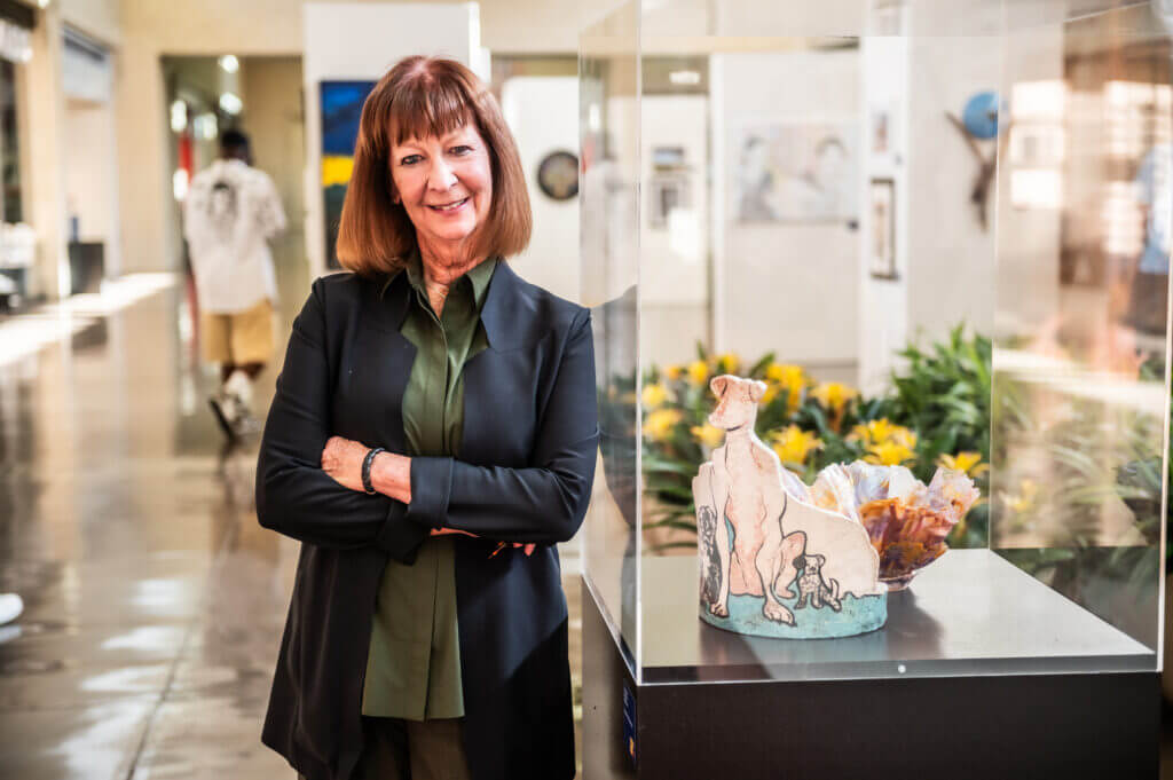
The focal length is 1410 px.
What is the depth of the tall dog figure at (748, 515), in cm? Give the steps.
Opposite edges: (750, 380), (765, 615)
True span ≈ 34.3 cm
Span in the image = √((765 - 750)² + (615 - 380)²) = 235 px
Depth = focal length × true span / span in the image = 1410 × 34.3 / 235 = 205.8 cm
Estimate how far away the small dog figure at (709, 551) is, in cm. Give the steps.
Opposite edges: (707, 506), (710, 608)
True span ≈ 15.3 cm
Span in the image = √((710 - 707)² + (608 - 506)²) = 102 px
Depth = focal length × true span / span in the image = 1410 × 15.3 / 102 = 211.5 cm
